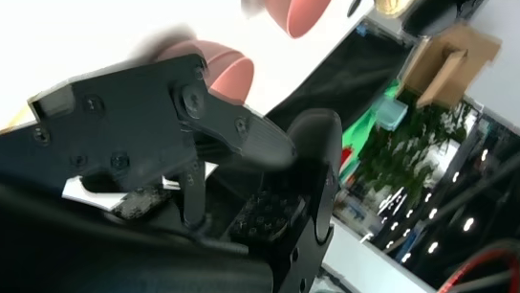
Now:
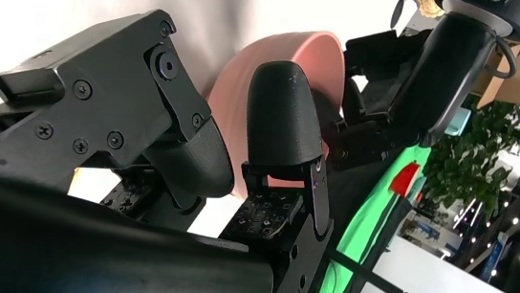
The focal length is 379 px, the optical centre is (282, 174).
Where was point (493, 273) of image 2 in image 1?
[407, 256]
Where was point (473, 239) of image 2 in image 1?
[395, 224]
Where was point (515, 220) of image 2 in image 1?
[433, 212]
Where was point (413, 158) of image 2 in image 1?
[349, 141]
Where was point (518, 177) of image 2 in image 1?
[443, 173]
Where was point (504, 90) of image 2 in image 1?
[442, 91]
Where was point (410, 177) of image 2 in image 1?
[344, 159]
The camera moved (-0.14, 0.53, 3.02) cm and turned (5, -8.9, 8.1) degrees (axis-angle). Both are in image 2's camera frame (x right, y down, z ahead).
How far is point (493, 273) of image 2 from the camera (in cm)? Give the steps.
Same point in image 1: (407, 256)
Lens distortion: small
Without the rotation = (407, 256) rotated by (-5, 8.9, -8.1) degrees = (494, 274)
Parallax in x = 494 − 493 = 1 px, too small to triangulate
Estimated depth ≈ 481.9 cm
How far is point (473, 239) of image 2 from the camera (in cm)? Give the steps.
Same point in image 1: (395, 224)
Lens distortion: small
Without the rotation = (395, 224) rotated by (-5, 8.9, -8.1) degrees = (474, 240)
Parallax in x = 474 − 473 = 1 px, too small to triangulate
Estimated depth ≈ 489.2 cm
